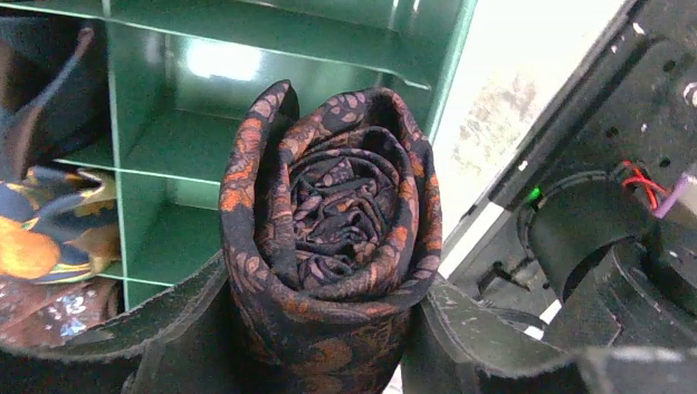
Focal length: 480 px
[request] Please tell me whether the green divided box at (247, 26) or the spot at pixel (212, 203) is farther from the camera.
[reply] The spot at pixel (212, 203)
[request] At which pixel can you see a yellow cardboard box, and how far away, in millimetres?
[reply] Not visible
